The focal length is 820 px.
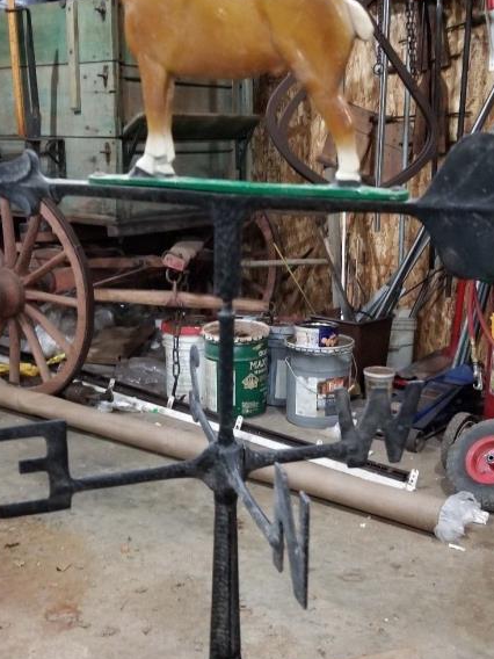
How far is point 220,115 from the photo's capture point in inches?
149

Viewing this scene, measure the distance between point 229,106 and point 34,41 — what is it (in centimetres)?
97

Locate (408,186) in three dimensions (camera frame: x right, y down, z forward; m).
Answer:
(0.83, -0.74, 4.21)

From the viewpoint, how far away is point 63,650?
2.04 m

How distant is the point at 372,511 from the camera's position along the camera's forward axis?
273 cm

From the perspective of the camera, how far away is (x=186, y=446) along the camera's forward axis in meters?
3.05

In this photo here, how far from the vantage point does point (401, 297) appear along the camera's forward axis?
425cm

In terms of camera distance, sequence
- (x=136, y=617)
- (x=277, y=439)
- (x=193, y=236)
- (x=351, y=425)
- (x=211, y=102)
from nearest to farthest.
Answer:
1. (x=351, y=425)
2. (x=136, y=617)
3. (x=277, y=439)
4. (x=211, y=102)
5. (x=193, y=236)

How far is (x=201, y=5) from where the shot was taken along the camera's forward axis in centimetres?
119

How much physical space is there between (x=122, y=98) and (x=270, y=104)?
0.81 meters

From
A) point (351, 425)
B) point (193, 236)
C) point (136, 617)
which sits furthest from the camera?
point (193, 236)

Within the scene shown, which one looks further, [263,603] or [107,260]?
[107,260]

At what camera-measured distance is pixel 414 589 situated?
233cm

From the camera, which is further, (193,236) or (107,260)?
(193,236)

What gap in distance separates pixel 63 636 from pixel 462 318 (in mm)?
2397

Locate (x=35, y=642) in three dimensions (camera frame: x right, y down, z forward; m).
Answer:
(-0.54, 0.80, 2.08)

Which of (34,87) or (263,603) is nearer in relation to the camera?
(263,603)

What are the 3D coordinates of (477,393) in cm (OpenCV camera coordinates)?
(100, 28, 354)

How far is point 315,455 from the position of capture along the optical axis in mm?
1169

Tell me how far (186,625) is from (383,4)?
9.86 feet

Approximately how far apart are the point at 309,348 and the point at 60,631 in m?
1.70

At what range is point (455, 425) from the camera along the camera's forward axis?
3163mm

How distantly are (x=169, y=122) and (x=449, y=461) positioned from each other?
6.52 ft
